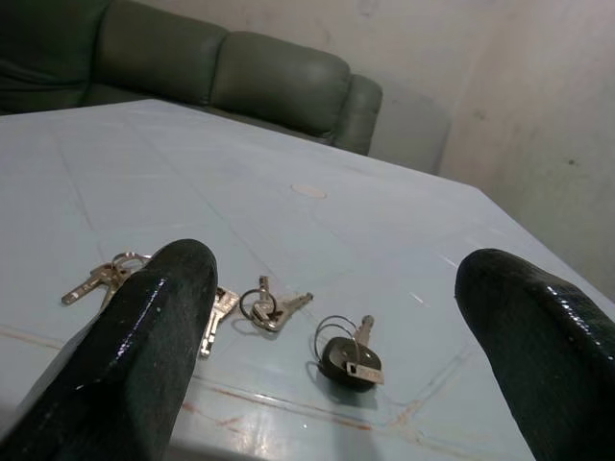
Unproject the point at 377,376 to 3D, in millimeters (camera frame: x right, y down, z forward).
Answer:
(37, 82, 223)

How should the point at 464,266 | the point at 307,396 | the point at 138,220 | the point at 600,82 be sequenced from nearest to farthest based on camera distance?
1. the point at 464,266
2. the point at 307,396
3. the point at 138,220
4. the point at 600,82

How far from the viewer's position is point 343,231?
0.443 metres

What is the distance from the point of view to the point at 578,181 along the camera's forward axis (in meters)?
0.910

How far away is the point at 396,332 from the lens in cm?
28.2

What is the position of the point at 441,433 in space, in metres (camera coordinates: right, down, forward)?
(0.069, 0.107, 0.209)

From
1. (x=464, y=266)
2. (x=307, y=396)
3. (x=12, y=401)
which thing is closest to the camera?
(x=464, y=266)

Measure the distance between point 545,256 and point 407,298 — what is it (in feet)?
1.154

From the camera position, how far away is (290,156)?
73.0 centimetres

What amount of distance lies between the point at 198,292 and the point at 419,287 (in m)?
0.306

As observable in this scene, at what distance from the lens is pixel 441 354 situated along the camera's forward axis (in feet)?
0.894

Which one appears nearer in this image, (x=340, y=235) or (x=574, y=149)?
(x=340, y=235)

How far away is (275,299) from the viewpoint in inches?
10.90

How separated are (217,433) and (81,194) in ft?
0.888

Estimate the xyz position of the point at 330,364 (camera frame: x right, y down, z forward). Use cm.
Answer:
(1.0, 7.6, 22.5)

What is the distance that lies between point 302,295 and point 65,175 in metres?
0.268

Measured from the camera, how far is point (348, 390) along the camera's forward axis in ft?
0.727

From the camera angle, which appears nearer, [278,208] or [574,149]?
[278,208]

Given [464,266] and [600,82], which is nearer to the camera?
[464,266]

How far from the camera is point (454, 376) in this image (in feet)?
0.835

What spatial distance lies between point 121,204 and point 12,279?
0.138 m

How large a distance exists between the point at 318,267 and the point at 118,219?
0.569 ft

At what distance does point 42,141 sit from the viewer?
448 mm
